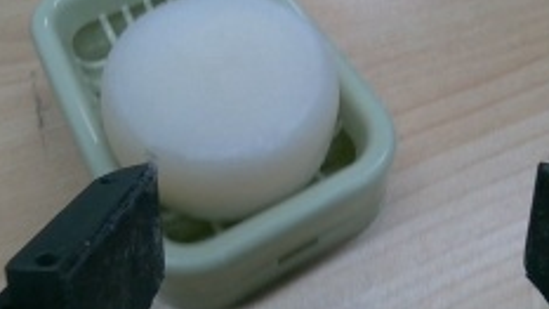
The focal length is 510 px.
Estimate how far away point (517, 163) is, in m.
0.183
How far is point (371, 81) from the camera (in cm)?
20.1
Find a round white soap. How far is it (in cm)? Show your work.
Pixel: (217, 76)
Opposite edges: (102, 104), (338, 104)
Apparent size = 338 - 102 = 236 px
Actual size ≈ 6.4 cm
Depth = focal length · actual size / apparent size = 510 · 6.4 / 236 = 13.8 cm
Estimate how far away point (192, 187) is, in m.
0.130
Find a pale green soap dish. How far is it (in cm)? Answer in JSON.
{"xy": [225, 258], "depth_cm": 12.8}
